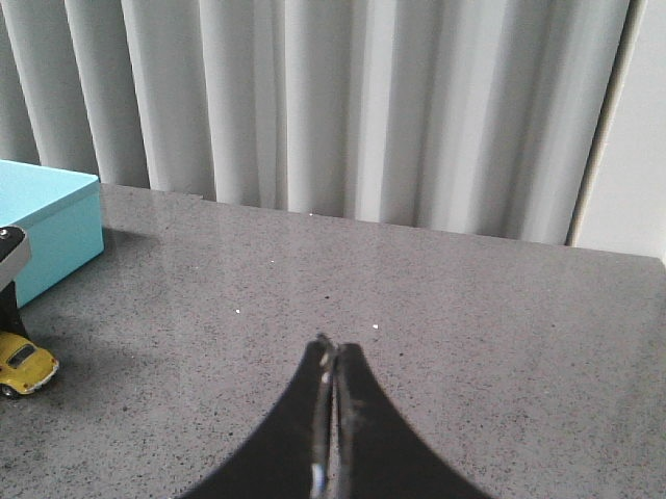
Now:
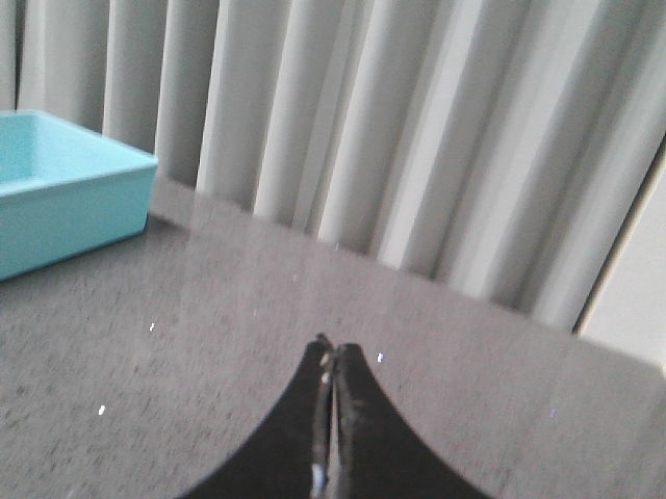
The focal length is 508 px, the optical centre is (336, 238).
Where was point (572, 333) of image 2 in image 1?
[567, 245]
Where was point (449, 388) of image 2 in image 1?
[450, 341]
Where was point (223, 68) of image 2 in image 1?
[141, 55]
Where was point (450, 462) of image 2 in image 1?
[465, 422]
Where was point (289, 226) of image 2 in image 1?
[257, 205]
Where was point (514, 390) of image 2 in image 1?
[517, 325]
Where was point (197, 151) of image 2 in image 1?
[142, 148]
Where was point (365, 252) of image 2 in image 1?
[341, 213]
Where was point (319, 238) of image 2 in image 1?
[290, 211]
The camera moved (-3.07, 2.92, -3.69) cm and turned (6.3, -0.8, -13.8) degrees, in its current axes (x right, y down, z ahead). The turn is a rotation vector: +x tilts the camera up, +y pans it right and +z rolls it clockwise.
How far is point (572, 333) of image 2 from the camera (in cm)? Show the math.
Match in image 1: (567, 245)
Lens distortion: small
Without the rotation = (567, 245) rotated by (-6.3, 0.8, 13.8) degrees = (563, 358)
Disparity in y = 358 - 333 = 25 px
Pixels from centre = 358 - 238 = 120 px
Depth = (focal length * move down - pixels from centre * move ahead) / disparity = (508 * 2.92 - 120 * (-3.69)) / 25 = (1483.36 - (-442.8)) / 25 = 1926.16 / 25 = 77.0 cm
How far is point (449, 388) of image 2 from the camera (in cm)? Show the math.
Match in image 1: (450, 341)
Lens distortion: small
Without the rotation = (450, 341) rotated by (-6.3, 0.8, 13.8) degrees = (425, 427)
Disparity in y = 427 - 388 = 39 px
Pixels from centre = 427 - 238 = 189 px
Depth = (focal length * move down - pixels from centre * move ahead) / disparity = (508 * 2.92 - 189 * (-3.69)) / 39 = (1483.36 - (-697.41)) / 39 = 2180.77 / 39 = 55.9 cm
